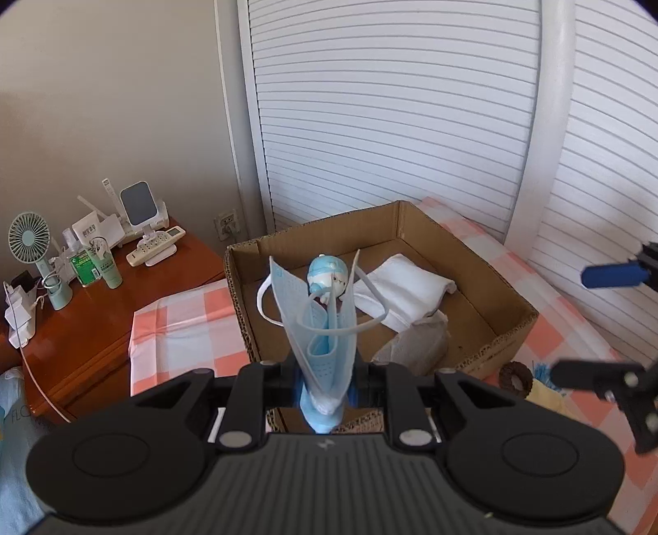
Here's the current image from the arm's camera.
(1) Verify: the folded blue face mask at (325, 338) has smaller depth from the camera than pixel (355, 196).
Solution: yes
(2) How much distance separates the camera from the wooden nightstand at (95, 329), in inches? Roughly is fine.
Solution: Looks like 16 inches.
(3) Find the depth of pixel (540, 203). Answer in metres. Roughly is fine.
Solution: About 0.37 metres from the camera.
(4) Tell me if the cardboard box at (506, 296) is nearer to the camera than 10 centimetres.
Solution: no
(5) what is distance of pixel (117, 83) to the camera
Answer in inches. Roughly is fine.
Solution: Somewhere near 20 inches.
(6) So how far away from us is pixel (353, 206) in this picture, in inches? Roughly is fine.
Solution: 28 inches, roughly.
